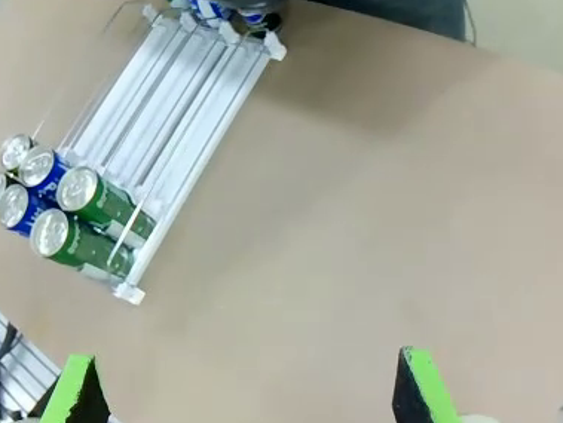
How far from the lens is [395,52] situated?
2.098 feet

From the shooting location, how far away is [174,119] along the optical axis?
2.301 ft

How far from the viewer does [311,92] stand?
656 millimetres

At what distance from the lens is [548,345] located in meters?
0.480

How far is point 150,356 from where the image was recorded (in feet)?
1.978

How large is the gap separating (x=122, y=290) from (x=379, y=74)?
402 mm

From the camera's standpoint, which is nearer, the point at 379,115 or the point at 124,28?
the point at 379,115

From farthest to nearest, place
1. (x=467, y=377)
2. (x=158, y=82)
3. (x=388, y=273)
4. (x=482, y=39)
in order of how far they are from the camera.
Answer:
(x=482, y=39) → (x=158, y=82) → (x=388, y=273) → (x=467, y=377)

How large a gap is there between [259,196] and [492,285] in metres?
0.280

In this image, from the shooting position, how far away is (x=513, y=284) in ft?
1.677

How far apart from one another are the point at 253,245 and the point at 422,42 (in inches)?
12.72

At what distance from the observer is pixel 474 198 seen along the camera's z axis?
1.811 feet

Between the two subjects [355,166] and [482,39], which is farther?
[482,39]

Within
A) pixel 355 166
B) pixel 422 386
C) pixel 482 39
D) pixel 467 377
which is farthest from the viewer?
pixel 482 39

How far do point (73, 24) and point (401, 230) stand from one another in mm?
666

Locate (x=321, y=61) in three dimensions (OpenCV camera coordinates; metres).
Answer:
(0.052, -0.190, 0.667)

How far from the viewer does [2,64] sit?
0.892 meters

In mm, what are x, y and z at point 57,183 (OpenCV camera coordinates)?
(-251, -30, 571)

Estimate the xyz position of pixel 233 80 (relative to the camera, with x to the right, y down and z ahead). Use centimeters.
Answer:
(-6.2, -17.1, 69.3)

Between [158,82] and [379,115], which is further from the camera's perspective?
[158,82]

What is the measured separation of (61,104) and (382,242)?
0.543 metres

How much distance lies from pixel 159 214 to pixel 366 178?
0.255 m

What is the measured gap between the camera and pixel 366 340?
1.764 ft
